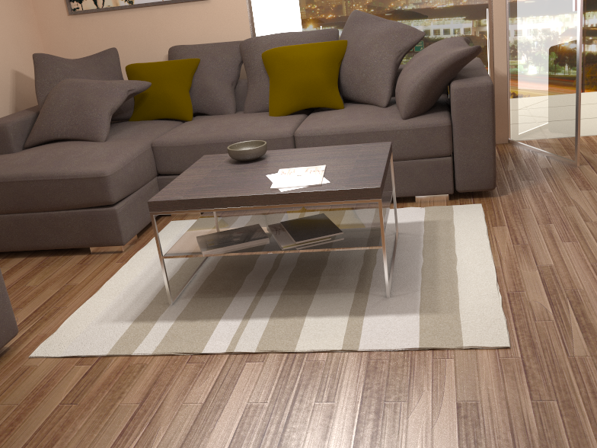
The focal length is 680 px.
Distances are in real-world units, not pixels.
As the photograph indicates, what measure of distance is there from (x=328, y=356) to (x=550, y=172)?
272 centimetres

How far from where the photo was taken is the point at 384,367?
2.64 m

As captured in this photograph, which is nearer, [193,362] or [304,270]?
[193,362]

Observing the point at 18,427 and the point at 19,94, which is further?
the point at 19,94

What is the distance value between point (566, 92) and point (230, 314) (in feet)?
9.89

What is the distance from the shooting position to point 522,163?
5.02m

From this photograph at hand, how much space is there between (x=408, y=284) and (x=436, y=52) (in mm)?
1779

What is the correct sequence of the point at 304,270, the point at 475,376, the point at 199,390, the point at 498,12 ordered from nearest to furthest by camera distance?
the point at 475,376 → the point at 199,390 → the point at 304,270 → the point at 498,12

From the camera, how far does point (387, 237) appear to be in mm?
3926

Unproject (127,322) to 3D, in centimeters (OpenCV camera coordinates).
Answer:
(-82, 48, 330)

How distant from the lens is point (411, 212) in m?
4.30

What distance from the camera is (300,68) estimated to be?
4.84 m

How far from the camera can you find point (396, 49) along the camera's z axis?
467cm

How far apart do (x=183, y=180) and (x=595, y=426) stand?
227 centimetres

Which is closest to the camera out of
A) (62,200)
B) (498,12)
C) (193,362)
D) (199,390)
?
(199,390)

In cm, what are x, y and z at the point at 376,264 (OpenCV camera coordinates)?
(42, 21, 358)

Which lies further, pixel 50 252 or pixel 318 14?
pixel 318 14

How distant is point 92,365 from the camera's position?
117 inches

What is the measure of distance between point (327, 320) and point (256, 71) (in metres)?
2.68

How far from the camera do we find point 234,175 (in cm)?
350

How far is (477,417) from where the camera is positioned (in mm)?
2269

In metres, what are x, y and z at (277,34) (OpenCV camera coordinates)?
(-0.16, -1.46, 5.23)

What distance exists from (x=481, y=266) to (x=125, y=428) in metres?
1.88
